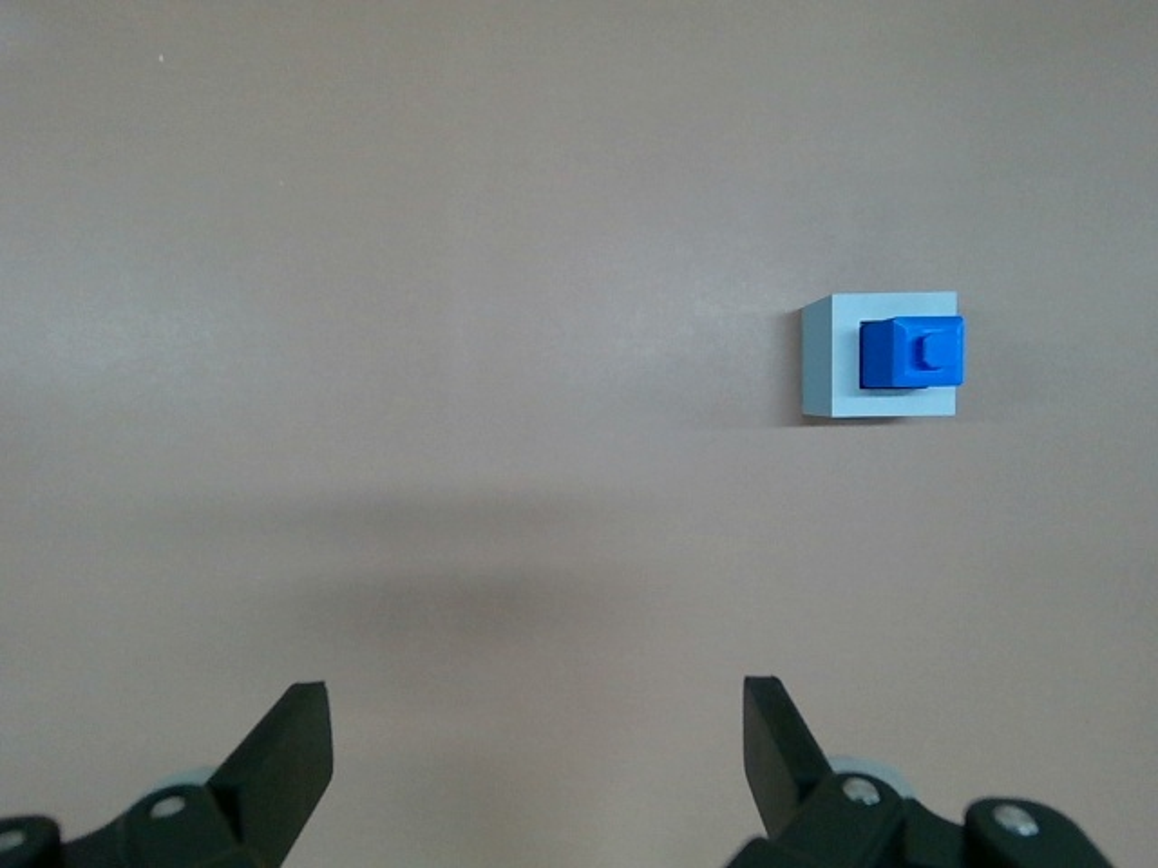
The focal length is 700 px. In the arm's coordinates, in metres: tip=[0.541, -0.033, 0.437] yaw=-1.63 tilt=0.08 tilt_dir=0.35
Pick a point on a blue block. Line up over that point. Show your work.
Blue block: at (907, 351)
Going straight down, the gripper lands at: (596, 469)
Offset right in the image ≈ 0.205 m
Offset up in the image ≈ 0.087 m
Image right, in the arm's axes = (cos(yaw), sin(yaw)) = (cos(-1.63), sin(-1.63)) = (-0.059, -0.998)
Image up, in the arm's axes = (-sin(yaw), cos(yaw)) = (0.998, -0.059)
Move = offset right · image right + offset up · image up = 0.205 · (-0.059, -0.998) + 0.087 · (0.998, -0.059) = (0.075, -0.210) m
Goal = tip + move = (0.541, -0.033) + (0.075, -0.210) = (0.616, -0.243) m
Distance to move = √(0.075² + (-0.210)²) = 0.223 m
Already lined up (within 0.02 m)? 0.223 ≥ 0.02, so no
